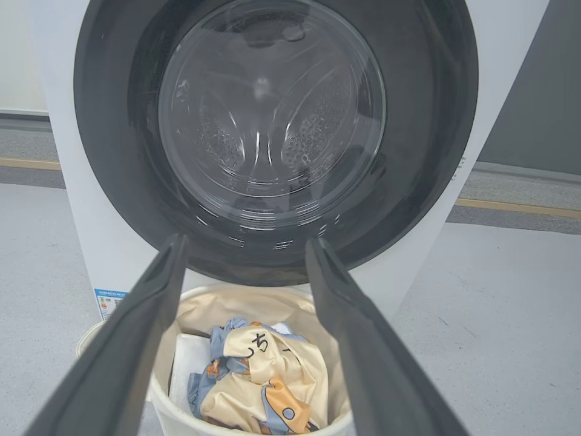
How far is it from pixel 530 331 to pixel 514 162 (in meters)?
1.011

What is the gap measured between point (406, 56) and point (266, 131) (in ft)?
0.622

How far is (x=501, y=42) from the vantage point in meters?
0.353

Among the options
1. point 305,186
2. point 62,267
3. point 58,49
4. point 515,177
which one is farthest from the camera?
point 515,177

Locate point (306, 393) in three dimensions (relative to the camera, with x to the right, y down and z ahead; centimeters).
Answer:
(2.1, 23.5, 40.3)

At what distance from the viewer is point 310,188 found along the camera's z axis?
0.465 m

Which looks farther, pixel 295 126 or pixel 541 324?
pixel 541 324

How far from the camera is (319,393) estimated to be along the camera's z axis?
0.418 m

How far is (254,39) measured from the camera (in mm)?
335

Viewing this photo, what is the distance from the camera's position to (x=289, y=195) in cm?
47.3

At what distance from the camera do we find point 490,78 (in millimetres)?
376

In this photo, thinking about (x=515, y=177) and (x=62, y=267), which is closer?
(x=62, y=267)

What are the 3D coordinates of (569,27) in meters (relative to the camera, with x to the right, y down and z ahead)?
(1.083, -0.739, 1.168)

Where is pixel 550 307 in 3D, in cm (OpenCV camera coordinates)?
(76.1, 26.4, 92.6)

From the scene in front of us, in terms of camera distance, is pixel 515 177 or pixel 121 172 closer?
pixel 121 172

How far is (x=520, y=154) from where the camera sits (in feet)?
4.944

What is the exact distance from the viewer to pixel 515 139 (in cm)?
145.2

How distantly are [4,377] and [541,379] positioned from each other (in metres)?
1.163

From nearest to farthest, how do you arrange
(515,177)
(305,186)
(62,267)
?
1. (305,186)
2. (62,267)
3. (515,177)

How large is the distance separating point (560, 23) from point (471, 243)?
36.36 inches

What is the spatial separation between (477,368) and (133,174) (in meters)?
0.827

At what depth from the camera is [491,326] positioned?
82.9cm

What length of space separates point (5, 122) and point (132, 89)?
1.341 metres
